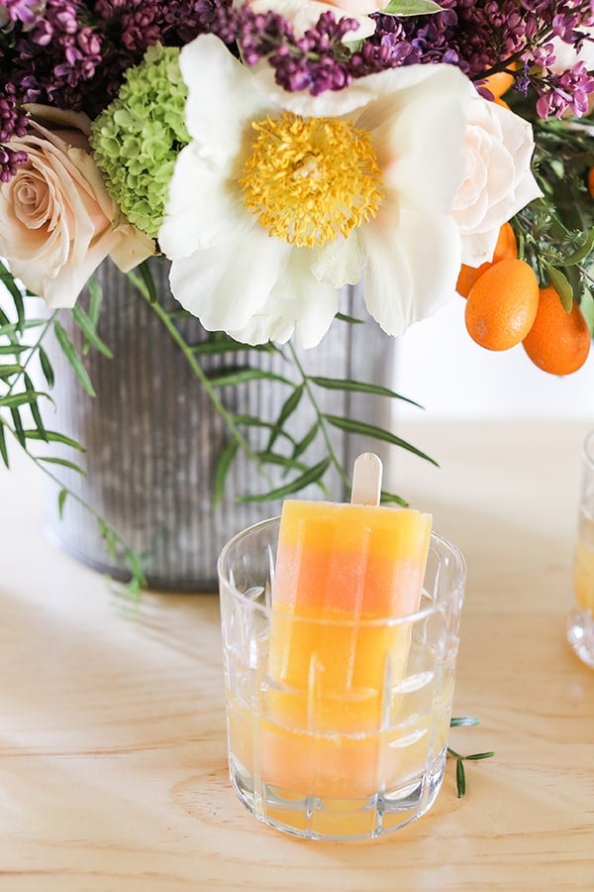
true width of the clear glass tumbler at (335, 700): 82mm
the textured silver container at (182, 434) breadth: 165mm
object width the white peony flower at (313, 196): 107mm
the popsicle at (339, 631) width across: 47mm
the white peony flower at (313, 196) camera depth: 553mm
